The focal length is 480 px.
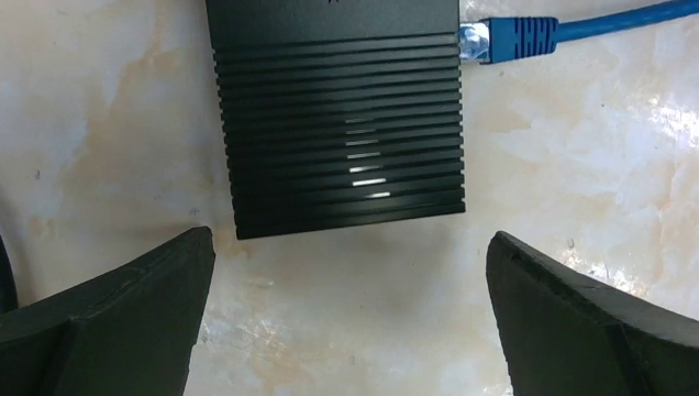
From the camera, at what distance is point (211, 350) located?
165mm

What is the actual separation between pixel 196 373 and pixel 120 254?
5.0 centimetres

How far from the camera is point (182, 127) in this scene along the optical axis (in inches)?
5.70

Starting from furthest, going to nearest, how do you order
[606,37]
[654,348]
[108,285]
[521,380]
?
1. [606,37]
2. [521,380]
3. [108,285]
4. [654,348]

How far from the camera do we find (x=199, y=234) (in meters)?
0.142

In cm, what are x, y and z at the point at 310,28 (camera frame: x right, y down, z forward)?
(-1.0, -4.3, 11.9)

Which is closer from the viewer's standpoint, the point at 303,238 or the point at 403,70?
the point at 403,70

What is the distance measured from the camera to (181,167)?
0.485 feet

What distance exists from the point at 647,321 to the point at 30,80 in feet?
0.532

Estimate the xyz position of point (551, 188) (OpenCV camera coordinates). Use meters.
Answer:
(0.072, -0.003, 0.171)

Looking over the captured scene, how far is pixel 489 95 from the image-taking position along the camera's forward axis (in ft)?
0.519

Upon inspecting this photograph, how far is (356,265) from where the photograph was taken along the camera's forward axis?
166 millimetres

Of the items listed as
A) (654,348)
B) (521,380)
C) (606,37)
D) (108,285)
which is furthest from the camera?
(606,37)

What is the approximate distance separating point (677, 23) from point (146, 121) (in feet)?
0.593

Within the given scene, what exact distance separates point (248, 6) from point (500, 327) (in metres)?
0.109

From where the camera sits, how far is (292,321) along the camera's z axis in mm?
168

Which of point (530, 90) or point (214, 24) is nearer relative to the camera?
point (214, 24)

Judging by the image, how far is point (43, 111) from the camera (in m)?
0.137

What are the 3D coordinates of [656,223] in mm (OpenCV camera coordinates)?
(118, 10, 182)

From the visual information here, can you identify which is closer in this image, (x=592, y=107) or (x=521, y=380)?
(x=521, y=380)

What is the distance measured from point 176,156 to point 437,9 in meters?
0.089

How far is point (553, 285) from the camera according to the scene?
0.329ft

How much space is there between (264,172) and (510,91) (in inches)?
3.49
